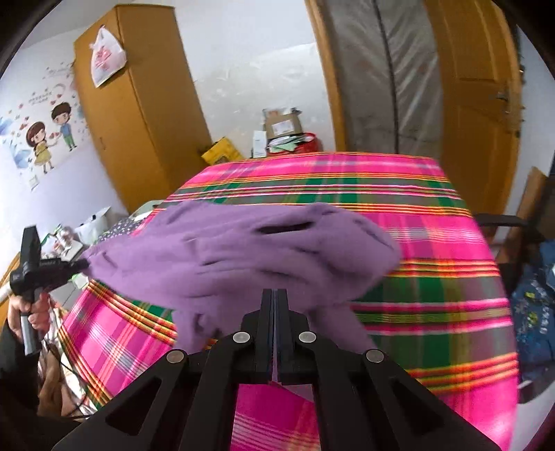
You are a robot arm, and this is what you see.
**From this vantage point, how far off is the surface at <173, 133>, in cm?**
119.0 cm

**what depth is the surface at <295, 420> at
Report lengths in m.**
0.136 m

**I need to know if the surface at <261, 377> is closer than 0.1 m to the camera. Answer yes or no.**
Yes

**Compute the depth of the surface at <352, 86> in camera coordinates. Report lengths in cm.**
118.3 cm

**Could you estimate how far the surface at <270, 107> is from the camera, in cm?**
125.6 cm

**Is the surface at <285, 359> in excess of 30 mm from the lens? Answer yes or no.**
Yes

